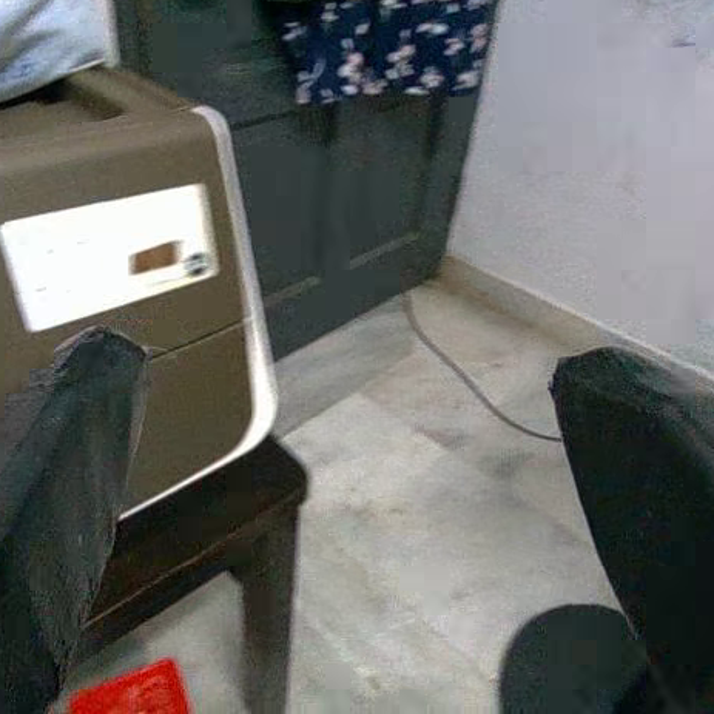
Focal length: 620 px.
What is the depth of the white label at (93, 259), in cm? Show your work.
Real span ≈ 10.2 cm
Edges: (11, 278), (212, 234)
Apparent span = √((212 - 11)² + (278 - 234)²) = 206 px
Distance = focal length · real span / apparent span = 620 · 10.2 / 206 = 30.7 cm
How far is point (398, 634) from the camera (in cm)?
84.9
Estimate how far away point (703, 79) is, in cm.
104.6
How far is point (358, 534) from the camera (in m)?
0.96
